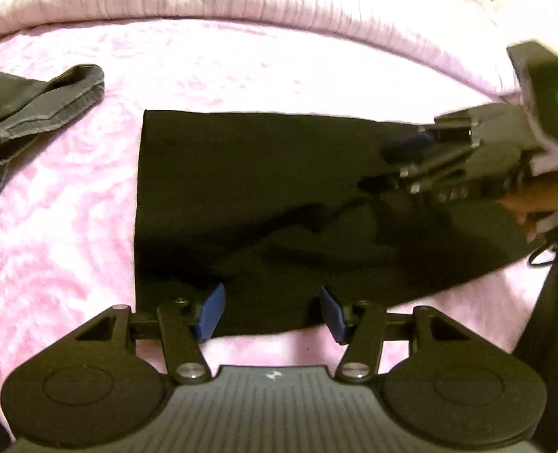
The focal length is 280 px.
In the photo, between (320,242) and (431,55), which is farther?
(431,55)

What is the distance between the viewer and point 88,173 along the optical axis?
0.535ft

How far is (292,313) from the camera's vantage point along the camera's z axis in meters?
0.156

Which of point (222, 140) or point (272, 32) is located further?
point (272, 32)

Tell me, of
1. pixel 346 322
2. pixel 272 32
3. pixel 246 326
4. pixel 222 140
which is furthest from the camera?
pixel 272 32

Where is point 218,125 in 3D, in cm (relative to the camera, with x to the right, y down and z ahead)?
(-5.0, -8.5, 22.0)

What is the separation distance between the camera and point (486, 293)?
0.214 metres

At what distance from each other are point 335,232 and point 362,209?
0.036m

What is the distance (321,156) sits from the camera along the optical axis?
0.758 feet

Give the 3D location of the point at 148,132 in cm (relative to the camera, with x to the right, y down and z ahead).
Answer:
(-10.3, -7.5, 19.6)

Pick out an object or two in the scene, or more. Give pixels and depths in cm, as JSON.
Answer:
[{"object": "black garment", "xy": [279, 209], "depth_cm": 18.8}, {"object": "pink blanket", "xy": [65, 227], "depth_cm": 13.9}]

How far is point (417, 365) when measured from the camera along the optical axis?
0.061 metres

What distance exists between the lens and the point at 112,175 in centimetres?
16.8

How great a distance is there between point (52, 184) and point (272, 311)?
0.578 ft

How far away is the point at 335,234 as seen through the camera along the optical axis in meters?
0.192

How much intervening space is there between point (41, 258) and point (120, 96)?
0.170 metres

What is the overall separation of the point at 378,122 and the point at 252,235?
0.703 ft

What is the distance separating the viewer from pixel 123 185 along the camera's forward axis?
16.6 cm
